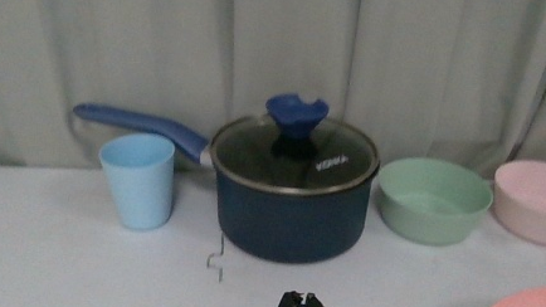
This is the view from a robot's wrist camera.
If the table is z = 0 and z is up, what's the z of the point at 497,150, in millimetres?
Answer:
50 millimeters
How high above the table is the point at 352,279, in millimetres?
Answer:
0 millimeters
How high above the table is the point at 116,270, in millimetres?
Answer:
0 millimeters
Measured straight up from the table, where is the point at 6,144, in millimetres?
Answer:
39 millimeters
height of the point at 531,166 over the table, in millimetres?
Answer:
42 millimeters
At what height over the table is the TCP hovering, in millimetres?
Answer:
257 millimeters
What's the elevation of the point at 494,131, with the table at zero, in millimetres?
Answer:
73 millimeters
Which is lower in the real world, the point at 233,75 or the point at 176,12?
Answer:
the point at 233,75
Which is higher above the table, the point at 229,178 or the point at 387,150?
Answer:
the point at 229,178
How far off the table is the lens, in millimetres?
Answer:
330 millimeters
